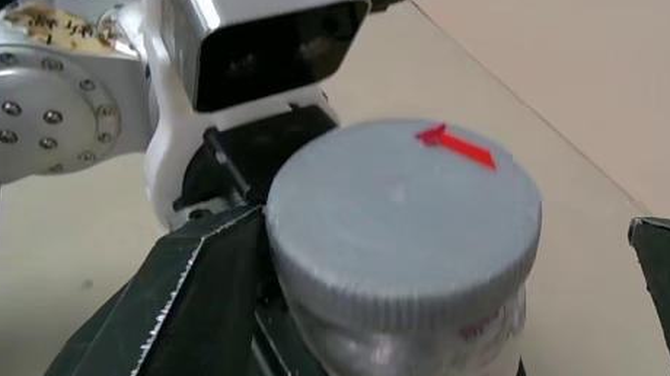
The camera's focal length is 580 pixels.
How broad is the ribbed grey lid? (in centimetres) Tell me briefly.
In reality, the ribbed grey lid is 4.6 centimeters wide.
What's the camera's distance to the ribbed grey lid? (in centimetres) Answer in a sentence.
The image puts the ribbed grey lid at a depth of 9.6 centimeters.
